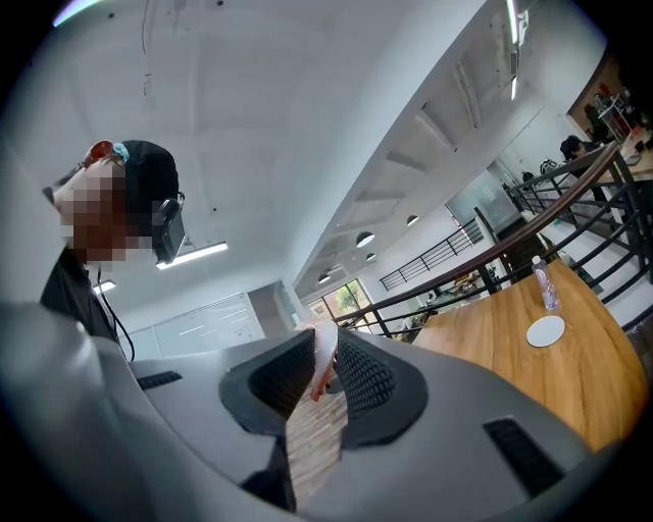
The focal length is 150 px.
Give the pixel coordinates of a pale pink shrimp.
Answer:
(322, 357)

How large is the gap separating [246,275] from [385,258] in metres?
5.778

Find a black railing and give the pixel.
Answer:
[479, 270]

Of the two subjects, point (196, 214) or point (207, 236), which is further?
point (207, 236)

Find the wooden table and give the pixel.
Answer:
[551,377]

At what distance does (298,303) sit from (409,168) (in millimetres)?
4587

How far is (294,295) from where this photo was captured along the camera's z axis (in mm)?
2954

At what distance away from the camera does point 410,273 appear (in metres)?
5.792

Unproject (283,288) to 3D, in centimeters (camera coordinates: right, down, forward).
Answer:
(-91.7, 67.3, 304.9)

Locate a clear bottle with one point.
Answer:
(548, 283)

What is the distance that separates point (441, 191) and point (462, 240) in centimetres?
179.4

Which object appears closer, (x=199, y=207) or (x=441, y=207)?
(x=199, y=207)

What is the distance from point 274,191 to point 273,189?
0.039 m

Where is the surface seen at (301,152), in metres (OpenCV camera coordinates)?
(-0.321, -1.256, 1.661)

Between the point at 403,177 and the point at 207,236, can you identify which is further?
the point at 403,177

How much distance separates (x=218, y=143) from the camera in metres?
1.334

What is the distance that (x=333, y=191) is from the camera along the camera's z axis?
56.70 inches

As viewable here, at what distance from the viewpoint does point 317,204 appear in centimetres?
169.9

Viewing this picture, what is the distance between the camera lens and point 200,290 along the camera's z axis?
7.626 ft

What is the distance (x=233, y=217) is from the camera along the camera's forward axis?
241.6cm

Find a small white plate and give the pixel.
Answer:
[546, 329]

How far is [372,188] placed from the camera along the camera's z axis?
381.7cm
